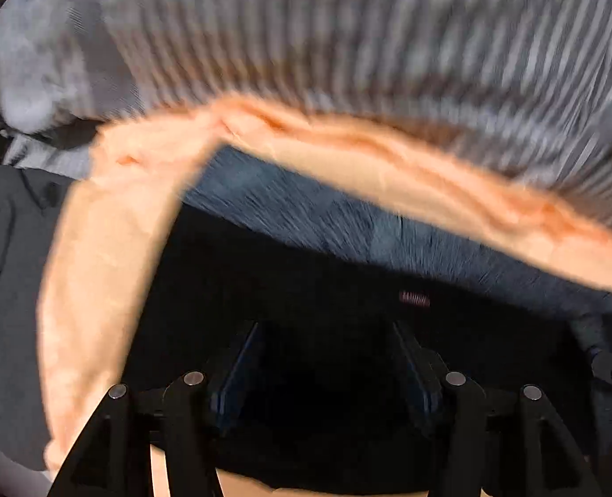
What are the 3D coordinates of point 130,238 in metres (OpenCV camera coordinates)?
(-0.123, -0.007, 0.163)

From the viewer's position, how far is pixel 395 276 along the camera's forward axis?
0.15 meters

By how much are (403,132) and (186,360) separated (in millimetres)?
200

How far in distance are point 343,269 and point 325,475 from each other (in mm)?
124

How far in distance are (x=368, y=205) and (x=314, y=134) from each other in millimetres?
57

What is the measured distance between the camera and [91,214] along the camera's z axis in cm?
16.6

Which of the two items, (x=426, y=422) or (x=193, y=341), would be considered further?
(x=193, y=341)

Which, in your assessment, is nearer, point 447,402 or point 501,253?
point 447,402

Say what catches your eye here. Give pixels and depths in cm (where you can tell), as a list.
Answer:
- dark grey garment [4,262]
- dark pants [322,271]: 15.5 cm
- peach cloth [101,262]: 15.8 cm
- grey striped sheet [367,41]

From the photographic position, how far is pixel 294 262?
0.16 metres

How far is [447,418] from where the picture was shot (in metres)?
0.06

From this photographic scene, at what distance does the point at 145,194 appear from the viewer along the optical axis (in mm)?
170

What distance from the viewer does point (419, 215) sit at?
0.534 ft

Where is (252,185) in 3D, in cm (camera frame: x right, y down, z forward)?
(-3.4, -4.0, 16.7)

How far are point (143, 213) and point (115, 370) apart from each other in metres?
0.11

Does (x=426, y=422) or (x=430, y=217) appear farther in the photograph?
(x=430, y=217)

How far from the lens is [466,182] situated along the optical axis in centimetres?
16.3

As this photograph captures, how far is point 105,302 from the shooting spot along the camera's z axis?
0.15 meters
